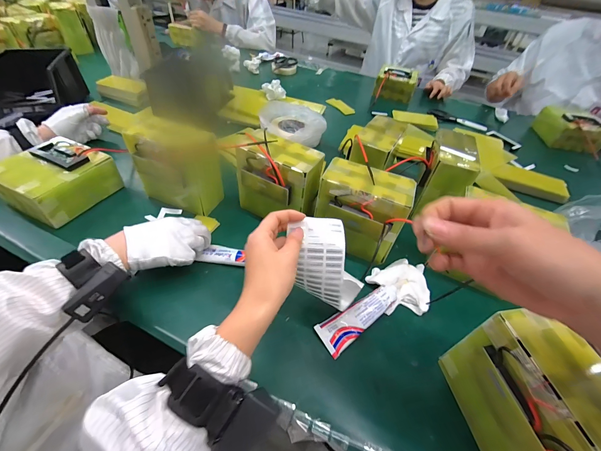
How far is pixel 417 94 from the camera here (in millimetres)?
1038

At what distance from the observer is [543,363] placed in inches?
9.76

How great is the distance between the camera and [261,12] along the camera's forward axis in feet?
3.842

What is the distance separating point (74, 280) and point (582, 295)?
48.0 cm

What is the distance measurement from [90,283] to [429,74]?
1.316m

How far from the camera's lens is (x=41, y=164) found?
1.574ft

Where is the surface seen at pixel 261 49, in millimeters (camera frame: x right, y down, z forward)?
(-172, -778, 1202)

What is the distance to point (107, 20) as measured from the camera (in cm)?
77.3

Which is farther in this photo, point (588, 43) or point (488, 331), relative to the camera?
point (588, 43)

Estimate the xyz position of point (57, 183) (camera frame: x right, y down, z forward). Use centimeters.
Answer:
(-40.7, -7.0, 45.5)

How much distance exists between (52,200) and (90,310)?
0.251 meters

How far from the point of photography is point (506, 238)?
0.169m

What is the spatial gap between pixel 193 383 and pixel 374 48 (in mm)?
1341

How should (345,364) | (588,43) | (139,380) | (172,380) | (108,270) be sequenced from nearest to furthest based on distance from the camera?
(172,380)
(139,380)
(108,270)
(345,364)
(588,43)

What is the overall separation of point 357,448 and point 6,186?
64.4cm

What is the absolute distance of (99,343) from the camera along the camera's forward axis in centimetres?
50.0

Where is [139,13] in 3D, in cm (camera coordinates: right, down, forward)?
(-43.3, -57.2, 73.1)

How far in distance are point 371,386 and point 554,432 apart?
6.91 inches

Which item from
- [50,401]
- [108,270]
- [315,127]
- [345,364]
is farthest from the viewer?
[315,127]

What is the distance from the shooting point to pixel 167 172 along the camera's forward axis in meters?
0.486

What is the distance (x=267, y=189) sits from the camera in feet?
1.522

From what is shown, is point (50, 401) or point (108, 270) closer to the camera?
point (108, 270)

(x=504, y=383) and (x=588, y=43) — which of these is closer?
(x=504, y=383)
